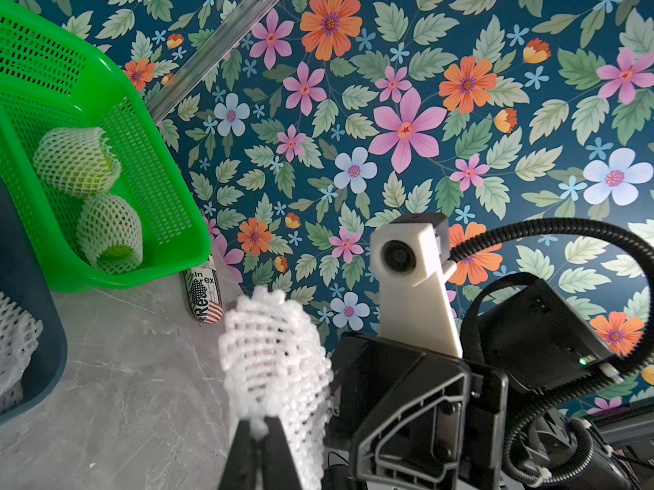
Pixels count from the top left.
[request] Can you tell how far point (178, 299) is from the camera?
[reply] Roughly 506mm.
[request] Can you tell how far point (221, 92) is from the camera?
[reply] Roughly 680mm.
[request] Can you tell how far point (510, 107) is from the camera?
[reply] Roughly 630mm.
[request] Can you tell how far point (376, 34) is from the camera?
[reply] Roughly 625mm.
